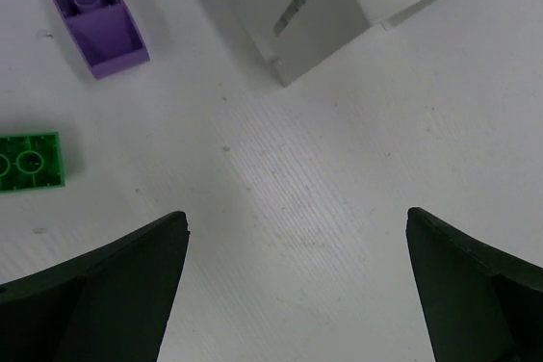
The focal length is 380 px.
If the camera pans right, does the purple lego at (97, 17) leave the frame earlier or later than whatever is at the centre right now?

earlier

Which way should the green brick at (31, 157) be pushed to move it toward the nearest side edge of the photo, left or right?

left

